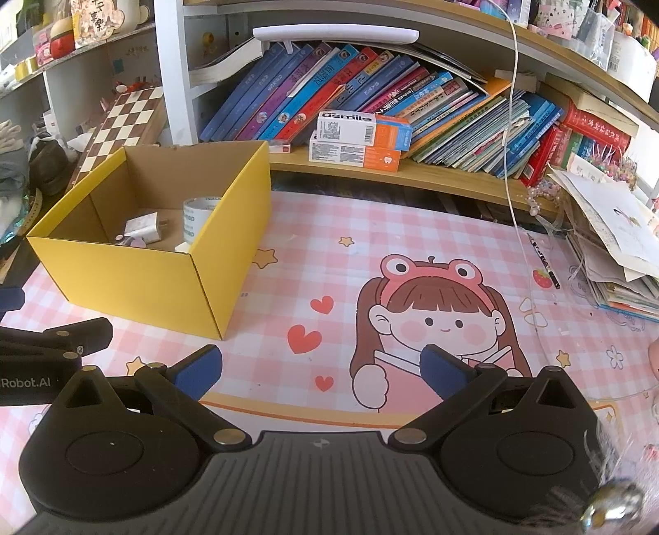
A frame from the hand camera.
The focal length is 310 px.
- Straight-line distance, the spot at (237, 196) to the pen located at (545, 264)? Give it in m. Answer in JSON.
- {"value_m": 0.453}
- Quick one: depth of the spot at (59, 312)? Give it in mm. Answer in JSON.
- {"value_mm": 293}
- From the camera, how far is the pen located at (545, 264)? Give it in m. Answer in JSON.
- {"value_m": 0.390}
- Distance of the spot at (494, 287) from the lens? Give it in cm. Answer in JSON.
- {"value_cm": 35.7}
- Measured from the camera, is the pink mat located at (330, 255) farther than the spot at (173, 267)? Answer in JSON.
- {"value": true}
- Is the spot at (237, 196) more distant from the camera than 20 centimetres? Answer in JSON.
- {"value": true}
